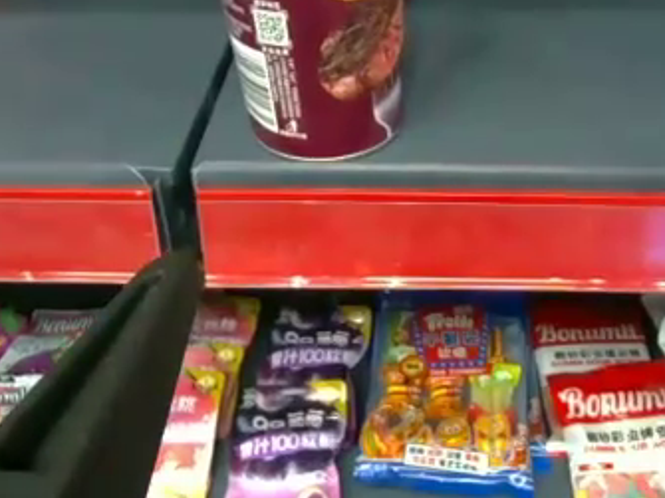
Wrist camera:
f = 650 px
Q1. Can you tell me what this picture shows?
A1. A dark gripper reaches in front of a grey shelf with a red edge, with a maroon container on top and colourful snack packets below.

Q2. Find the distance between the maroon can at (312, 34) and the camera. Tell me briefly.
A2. Estimated at 22.9 centimetres.

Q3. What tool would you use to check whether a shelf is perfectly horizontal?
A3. A spirit level

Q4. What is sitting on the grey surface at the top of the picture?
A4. A maroon can-shaped container

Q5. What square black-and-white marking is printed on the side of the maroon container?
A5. A QR code

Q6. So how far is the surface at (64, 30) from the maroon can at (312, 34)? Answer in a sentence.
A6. It comes to 19.4 centimetres.

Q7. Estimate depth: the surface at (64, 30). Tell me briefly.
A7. Looks like 36.6 centimetres.

